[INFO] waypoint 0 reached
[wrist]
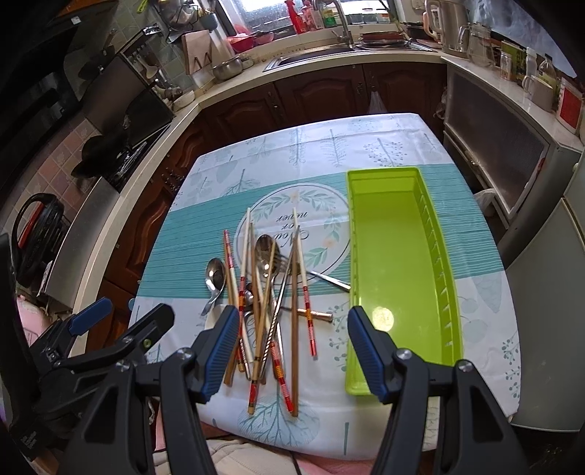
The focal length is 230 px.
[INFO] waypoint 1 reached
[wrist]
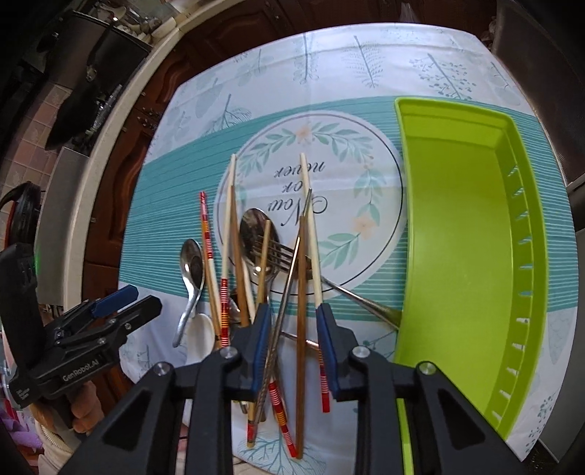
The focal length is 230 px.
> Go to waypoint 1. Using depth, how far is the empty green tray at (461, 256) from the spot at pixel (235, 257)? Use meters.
0.193 m.
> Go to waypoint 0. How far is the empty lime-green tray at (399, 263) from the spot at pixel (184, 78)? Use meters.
1.205 m.
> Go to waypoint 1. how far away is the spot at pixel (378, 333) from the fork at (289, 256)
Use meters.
0.098 m.
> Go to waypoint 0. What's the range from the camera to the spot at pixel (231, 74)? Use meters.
0.858 m.
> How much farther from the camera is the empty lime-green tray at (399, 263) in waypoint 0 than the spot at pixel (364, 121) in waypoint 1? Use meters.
0.074 m.
